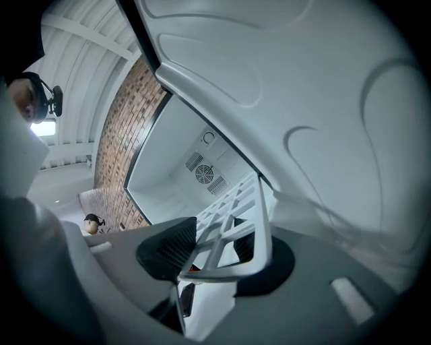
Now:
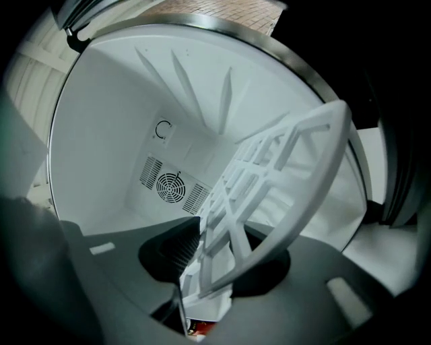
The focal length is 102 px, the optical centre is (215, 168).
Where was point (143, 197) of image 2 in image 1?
[183, 175]
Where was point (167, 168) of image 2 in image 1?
[205, 162]
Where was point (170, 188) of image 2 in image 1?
[204, 174]
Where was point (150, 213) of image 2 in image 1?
[185, 186]
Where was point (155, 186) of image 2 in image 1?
[195, 171]
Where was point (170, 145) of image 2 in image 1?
[211, 148]
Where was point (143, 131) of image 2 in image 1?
[195, 135]
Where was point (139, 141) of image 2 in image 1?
[192, 141]
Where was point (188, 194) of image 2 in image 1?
[213, 181]
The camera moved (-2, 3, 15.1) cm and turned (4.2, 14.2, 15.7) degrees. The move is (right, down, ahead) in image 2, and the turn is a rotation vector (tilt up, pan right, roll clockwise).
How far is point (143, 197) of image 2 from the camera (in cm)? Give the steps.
In image 1: (183, 175)
Lens distortion: too large to triangulate
Estimated depth ≈ 26.4 cm
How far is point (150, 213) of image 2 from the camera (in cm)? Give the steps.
In image 1: (185, 186)
Lens distortion: too large to triangulate
Estimated depth ≈ 27.1 cm
